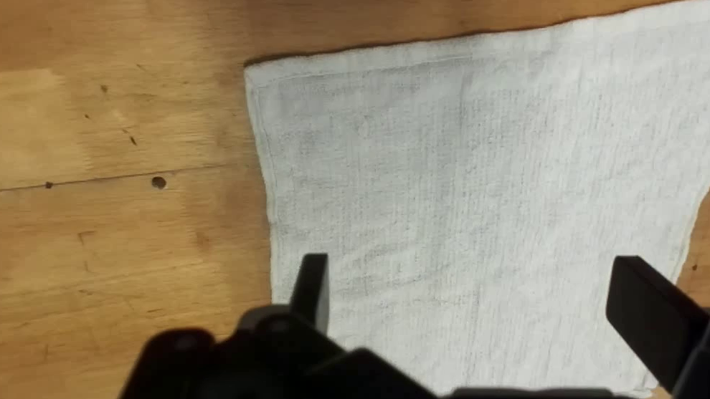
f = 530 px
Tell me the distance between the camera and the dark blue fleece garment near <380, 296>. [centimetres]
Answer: No dark blue fleece garment in this image
Point to the white towel.
Answer: <484, 183>
Which is the closer of the two, the spot at <521, 397> or the spot at <219, 181>?
Answer: The spot at <521, 397>
Depth estimate for the wooden table near <40, 341>, please. [centimetres]
Answer: 40.8 centimetres
